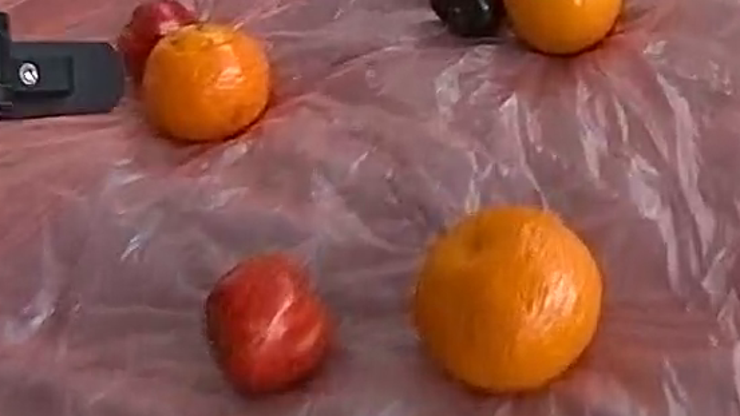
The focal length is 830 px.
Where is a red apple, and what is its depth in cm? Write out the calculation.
Position in the image: (265, 324)
Endpoints: (232, 268), (301, 384)
Apparent size = sqrt((301 - 232)^2 + (384 - 268)^2) = 135 px
Actual size: about 3.4 cm
Distance = focal length * actual size / apparent size = 830 * 3.4 / 135 = 20.9 cm
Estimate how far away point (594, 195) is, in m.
0.219
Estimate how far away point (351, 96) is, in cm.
26.8
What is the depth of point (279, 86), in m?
0.281
